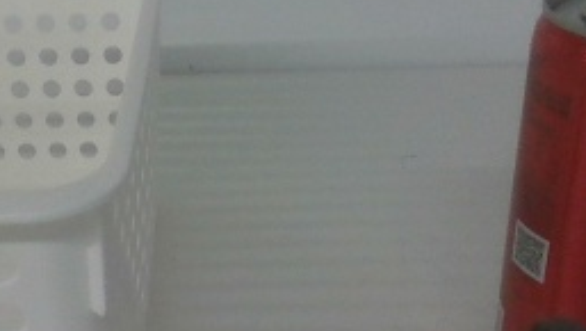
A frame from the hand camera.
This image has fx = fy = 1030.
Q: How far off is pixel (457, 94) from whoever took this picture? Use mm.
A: 622 mm
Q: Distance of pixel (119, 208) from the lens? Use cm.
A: 25.7 cm
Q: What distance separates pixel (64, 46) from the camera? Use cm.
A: 47.3 cm
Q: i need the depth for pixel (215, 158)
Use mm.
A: 553 mm
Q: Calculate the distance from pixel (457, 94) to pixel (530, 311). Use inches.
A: 12.0 in
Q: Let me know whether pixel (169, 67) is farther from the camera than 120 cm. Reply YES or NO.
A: NO
